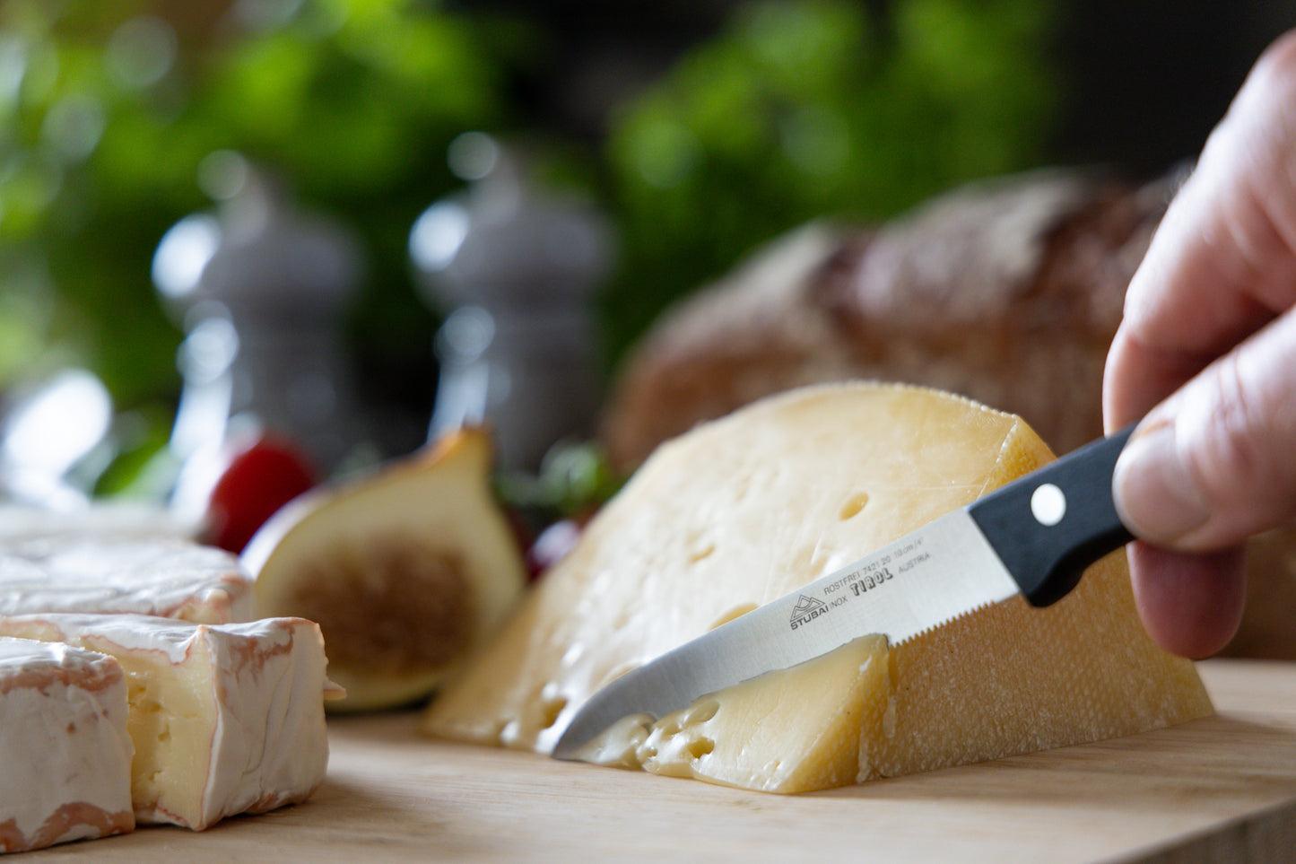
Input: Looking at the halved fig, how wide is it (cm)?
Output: around 4.8 centimetres
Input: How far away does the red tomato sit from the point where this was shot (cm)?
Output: around 50.6 centimetres
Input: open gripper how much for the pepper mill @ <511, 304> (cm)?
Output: around 5.4 centimetres
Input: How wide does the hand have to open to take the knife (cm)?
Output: around 1.6 centimetres
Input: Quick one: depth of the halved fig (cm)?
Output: around 42.6 centimetres
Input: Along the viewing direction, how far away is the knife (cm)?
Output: around 33.1 centimetres
